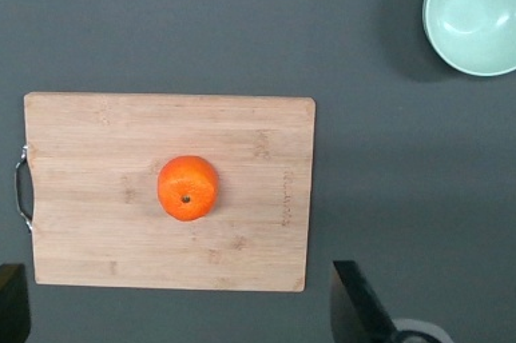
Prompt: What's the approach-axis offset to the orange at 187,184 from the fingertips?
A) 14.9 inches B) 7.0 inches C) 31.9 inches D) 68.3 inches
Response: A

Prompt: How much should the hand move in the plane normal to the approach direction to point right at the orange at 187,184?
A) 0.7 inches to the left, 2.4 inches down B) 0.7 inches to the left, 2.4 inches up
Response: A

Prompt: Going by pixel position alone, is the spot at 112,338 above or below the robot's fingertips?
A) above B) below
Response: B

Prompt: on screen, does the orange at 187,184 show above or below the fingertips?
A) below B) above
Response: B

